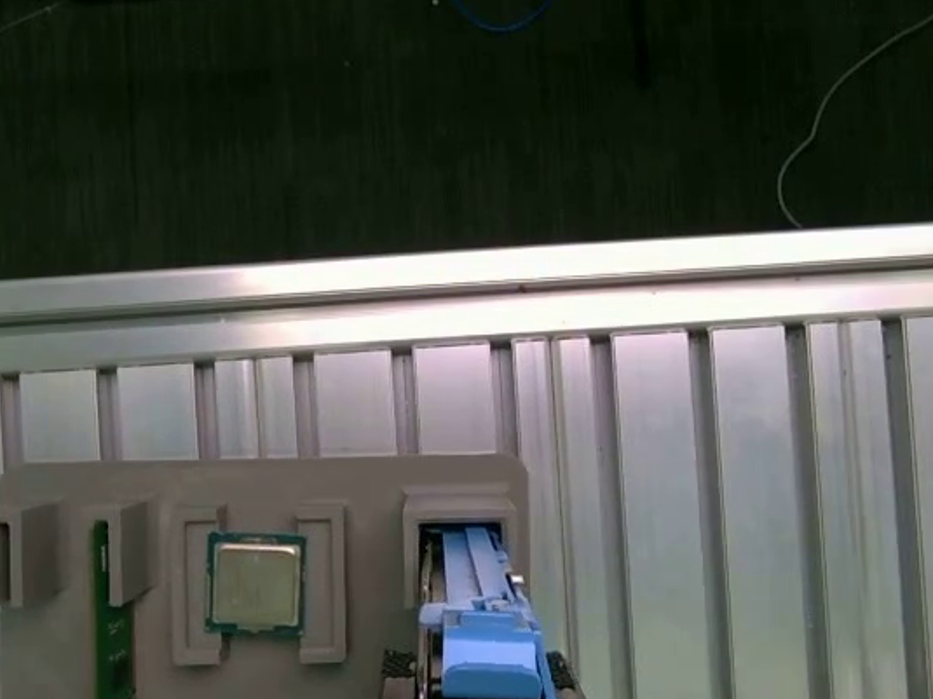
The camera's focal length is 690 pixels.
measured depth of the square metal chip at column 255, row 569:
26 cm
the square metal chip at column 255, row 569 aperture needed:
3 cm
